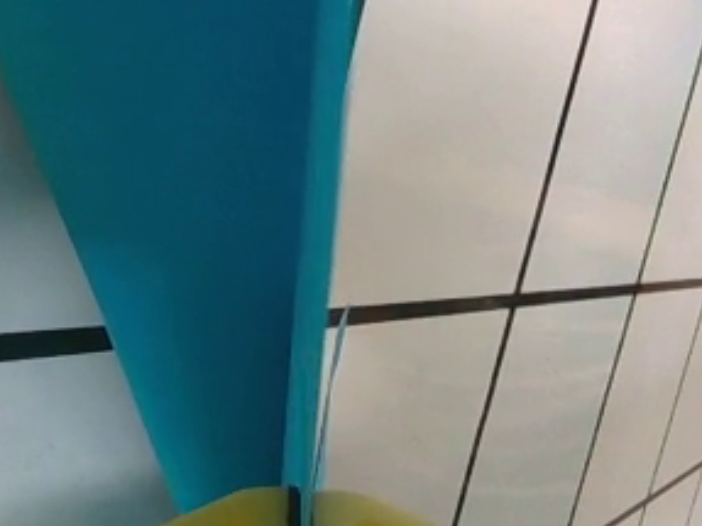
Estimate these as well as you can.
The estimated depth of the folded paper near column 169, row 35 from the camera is 13 centimetres.
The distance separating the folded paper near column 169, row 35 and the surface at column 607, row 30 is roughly 16 centimetres.
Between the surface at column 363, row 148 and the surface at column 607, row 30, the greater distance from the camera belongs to the surface at column 607, row 30.
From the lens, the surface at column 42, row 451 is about 14 centimetres away.
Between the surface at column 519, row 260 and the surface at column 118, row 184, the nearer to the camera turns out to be the surface at column 118, row 184.
